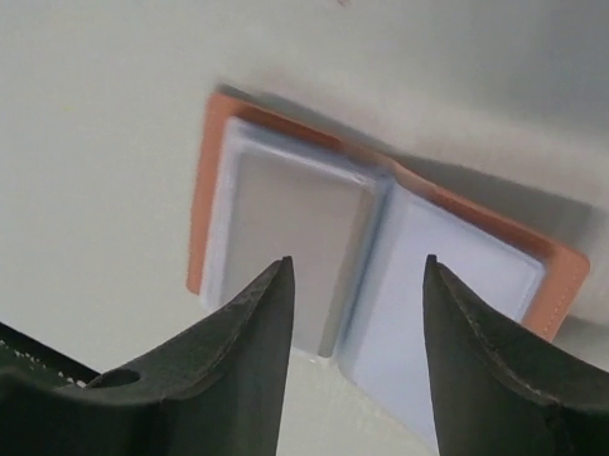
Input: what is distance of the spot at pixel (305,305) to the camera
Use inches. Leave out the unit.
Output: 9.2
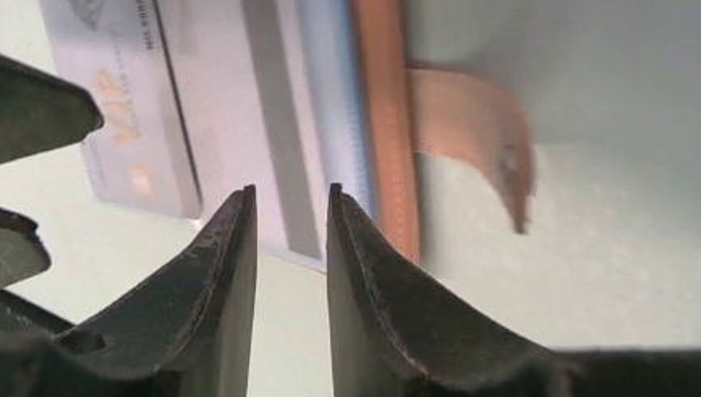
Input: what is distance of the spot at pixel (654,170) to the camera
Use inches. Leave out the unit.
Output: 5.5
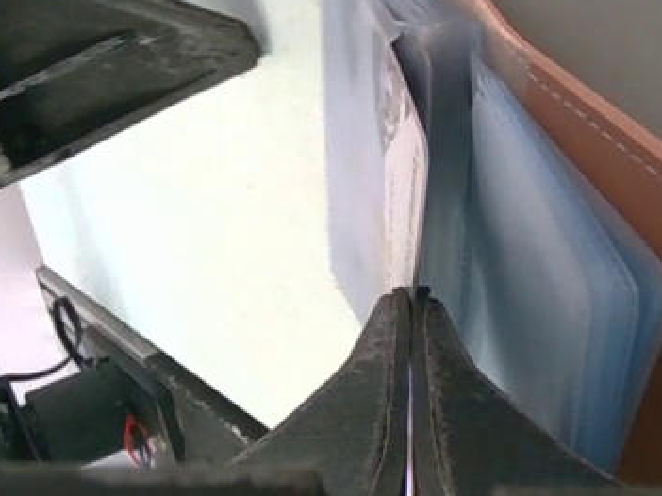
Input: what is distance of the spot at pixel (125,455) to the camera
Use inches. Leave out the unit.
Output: 22.8
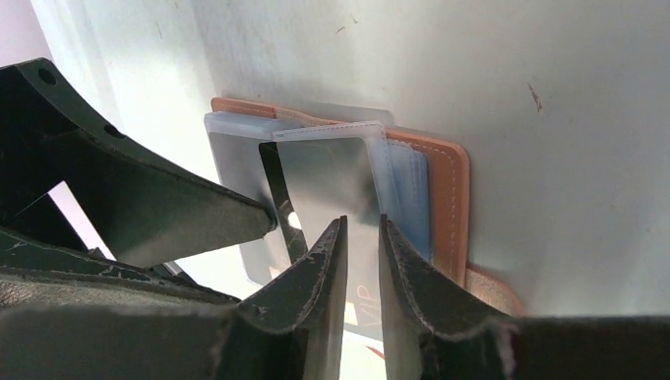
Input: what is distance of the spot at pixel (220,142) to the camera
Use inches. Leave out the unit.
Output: 8.0
